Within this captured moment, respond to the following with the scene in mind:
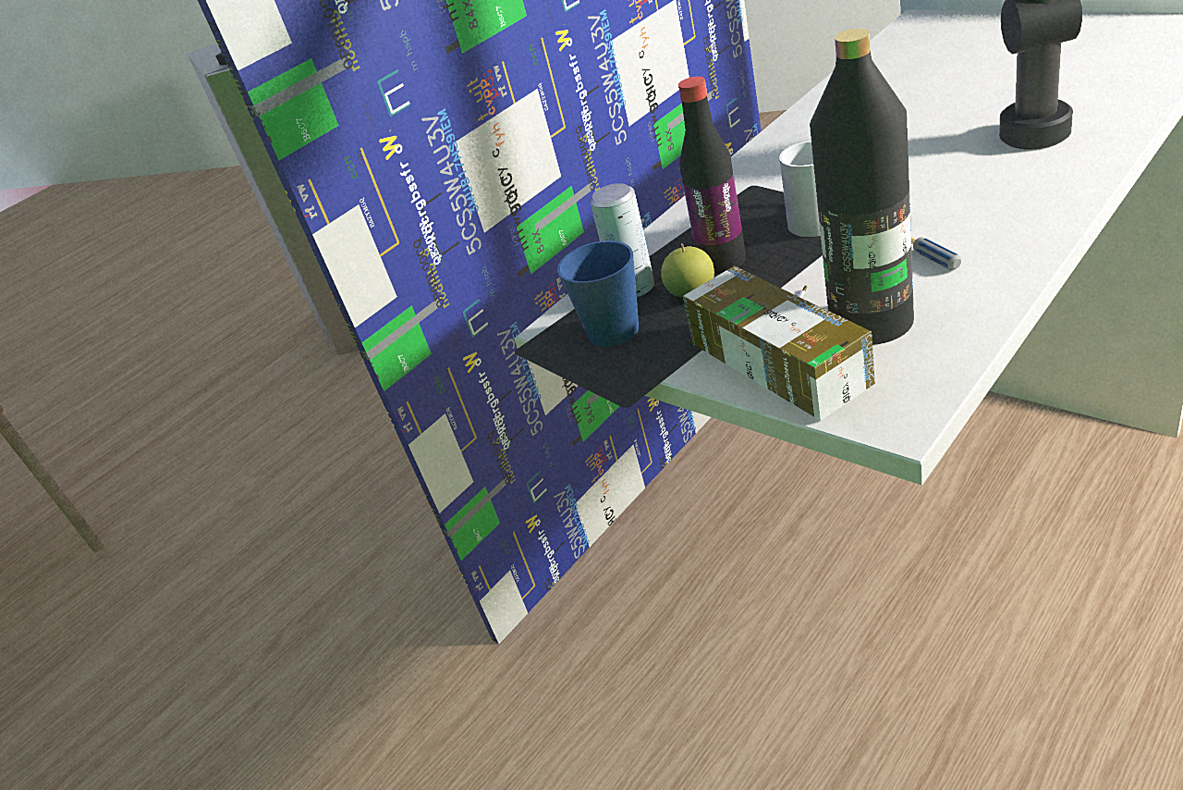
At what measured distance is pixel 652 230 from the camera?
1.321 meters

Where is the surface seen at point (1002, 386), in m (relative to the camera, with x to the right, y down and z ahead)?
(0.884, -0.019, 2.102)

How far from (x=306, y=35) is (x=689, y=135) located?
535mm

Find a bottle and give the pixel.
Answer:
(863, 193)

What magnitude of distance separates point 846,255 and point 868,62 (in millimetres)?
184

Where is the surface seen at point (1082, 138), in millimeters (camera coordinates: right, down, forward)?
(629, -329, 1252)

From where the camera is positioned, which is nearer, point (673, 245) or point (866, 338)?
point (866, 338)

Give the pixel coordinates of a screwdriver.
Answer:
[936, 253]

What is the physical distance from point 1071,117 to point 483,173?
0.843m

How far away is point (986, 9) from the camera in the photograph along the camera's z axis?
1.651m

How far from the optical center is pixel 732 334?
3.300 ft

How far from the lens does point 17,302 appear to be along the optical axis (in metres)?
3.739

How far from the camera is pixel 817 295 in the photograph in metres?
1.114

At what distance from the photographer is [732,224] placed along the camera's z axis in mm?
1163

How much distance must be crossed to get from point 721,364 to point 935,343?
0.220 meters

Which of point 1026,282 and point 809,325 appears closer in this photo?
point 809,325

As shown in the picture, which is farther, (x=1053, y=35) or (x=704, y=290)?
(x=1053, y=35)

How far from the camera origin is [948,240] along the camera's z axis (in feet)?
3.742

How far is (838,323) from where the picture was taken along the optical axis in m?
0.953
